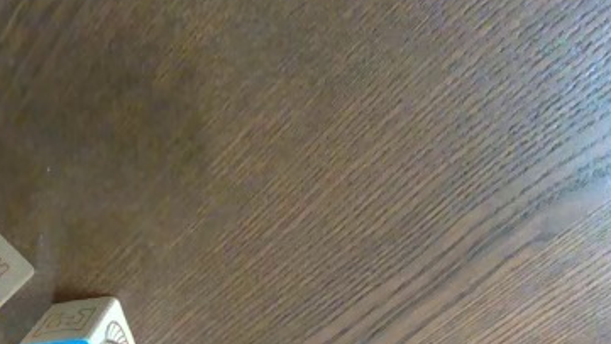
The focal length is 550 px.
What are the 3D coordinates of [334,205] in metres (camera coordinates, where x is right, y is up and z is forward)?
(0.010, -0.013, 0.202)

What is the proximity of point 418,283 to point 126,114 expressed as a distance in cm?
12.6

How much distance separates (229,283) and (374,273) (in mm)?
57

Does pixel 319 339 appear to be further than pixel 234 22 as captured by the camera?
Yes

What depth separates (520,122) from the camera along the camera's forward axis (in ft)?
0.62

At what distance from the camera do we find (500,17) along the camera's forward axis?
0.593 feet

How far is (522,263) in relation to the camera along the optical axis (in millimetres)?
206

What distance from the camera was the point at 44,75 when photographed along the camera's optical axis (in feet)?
0.63

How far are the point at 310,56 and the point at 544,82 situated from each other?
0.08 m

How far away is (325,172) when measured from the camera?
0.20 metres

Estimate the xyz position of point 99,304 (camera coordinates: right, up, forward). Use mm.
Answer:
(-83, -53, 212)

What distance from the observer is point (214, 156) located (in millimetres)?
198

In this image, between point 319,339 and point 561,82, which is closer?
point 561,82

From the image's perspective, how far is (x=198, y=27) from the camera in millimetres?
185

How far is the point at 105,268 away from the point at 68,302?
23mm

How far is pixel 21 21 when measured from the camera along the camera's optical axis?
0.612 ft

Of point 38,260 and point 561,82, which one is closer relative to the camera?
point 561,82

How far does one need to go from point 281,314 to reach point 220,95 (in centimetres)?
8.9

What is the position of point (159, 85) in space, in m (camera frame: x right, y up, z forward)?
(-0.051, 0.030, 0.191)

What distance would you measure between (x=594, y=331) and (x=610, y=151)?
7.2 centimetres

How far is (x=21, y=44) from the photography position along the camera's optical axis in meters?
0.19
